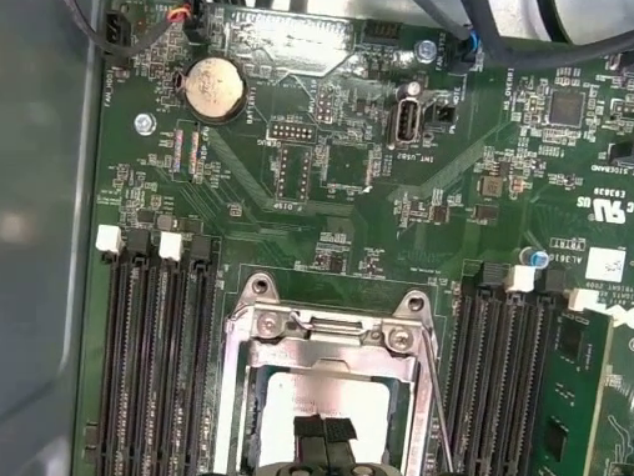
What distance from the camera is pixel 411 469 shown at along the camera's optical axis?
0.183 meters

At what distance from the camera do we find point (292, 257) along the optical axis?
0.179 m

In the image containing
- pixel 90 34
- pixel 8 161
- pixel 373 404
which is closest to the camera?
pixel 8 161

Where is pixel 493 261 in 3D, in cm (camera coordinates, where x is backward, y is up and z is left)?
(-18.1, -0.9, -6.4)

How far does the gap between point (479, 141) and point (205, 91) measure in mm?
98

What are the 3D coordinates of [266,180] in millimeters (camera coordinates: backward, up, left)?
(-177, 21, 18)

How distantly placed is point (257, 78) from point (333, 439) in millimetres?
122

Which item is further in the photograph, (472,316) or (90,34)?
(472,316)

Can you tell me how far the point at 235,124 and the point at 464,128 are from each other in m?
0.082

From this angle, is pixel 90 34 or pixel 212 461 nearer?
pixel 90 34

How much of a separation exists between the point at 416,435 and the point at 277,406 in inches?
2.08

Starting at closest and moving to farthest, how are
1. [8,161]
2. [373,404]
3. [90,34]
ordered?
1. [8,161]
2. [90,34]
3. [373,404]

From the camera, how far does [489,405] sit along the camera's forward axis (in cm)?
18.2

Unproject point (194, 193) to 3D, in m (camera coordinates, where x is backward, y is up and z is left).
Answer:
(-0.177, 0.016, 0.044)

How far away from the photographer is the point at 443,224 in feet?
0.592

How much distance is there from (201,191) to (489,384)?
126mm

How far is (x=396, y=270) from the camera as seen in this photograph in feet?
0.593

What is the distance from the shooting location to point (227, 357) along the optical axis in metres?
0.178

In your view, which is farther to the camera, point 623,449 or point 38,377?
point 623,449

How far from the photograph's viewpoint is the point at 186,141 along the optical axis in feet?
0.576

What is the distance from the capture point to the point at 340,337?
17.5 cm

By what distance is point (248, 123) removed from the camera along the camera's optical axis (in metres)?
0.176
